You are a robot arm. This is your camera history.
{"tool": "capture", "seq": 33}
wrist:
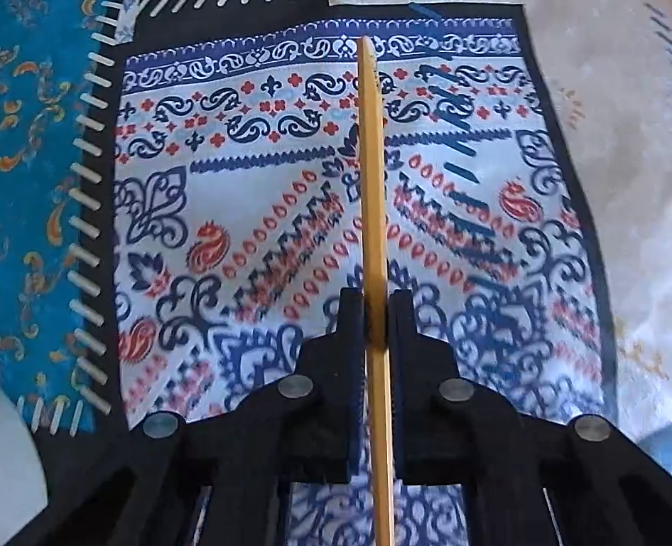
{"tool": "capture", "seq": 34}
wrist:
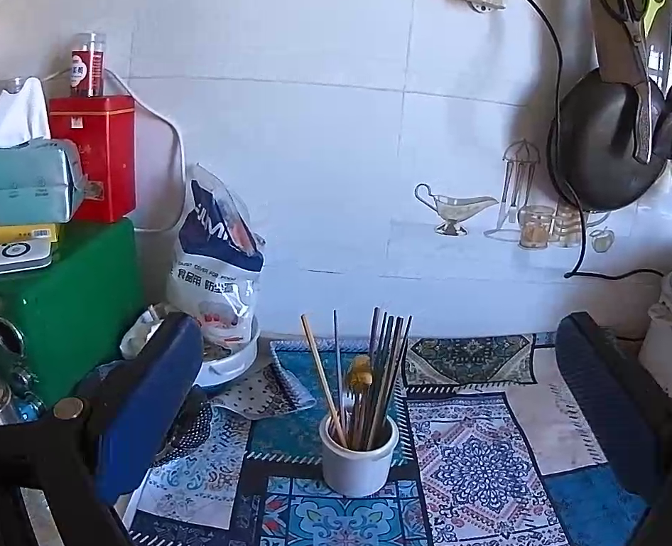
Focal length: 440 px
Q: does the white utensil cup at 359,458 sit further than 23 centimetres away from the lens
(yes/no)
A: yes
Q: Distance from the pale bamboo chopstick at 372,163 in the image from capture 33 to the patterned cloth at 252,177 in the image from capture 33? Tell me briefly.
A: Estimated: 4.4 centimetres.
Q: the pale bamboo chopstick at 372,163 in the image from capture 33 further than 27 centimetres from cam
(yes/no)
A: no
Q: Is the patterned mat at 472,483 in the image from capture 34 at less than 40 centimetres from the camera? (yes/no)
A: no
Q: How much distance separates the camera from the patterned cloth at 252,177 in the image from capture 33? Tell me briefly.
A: Roughly 14.3 centimetres.
